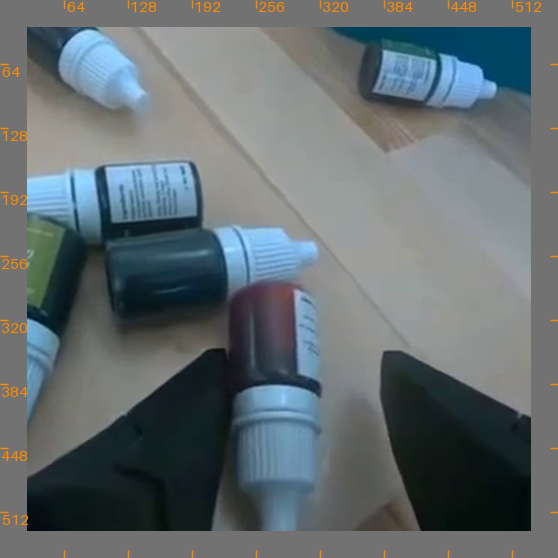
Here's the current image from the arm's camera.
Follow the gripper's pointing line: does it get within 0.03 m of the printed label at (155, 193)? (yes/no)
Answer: no
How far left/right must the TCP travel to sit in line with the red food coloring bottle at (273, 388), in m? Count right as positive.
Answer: -0.007
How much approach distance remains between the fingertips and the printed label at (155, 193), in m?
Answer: 0.016
